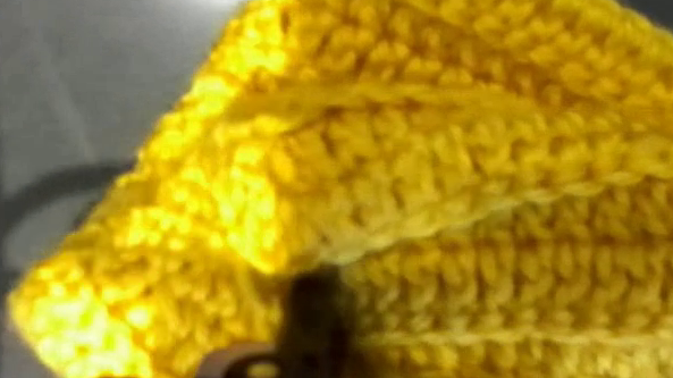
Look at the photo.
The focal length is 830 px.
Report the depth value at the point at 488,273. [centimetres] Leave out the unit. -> 13.6
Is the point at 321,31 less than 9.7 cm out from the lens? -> No
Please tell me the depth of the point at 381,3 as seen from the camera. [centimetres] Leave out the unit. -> 15.1
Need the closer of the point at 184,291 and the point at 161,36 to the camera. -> point at 184,291
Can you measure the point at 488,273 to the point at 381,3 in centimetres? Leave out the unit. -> 5.2
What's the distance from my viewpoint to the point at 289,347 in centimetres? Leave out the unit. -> 13.0
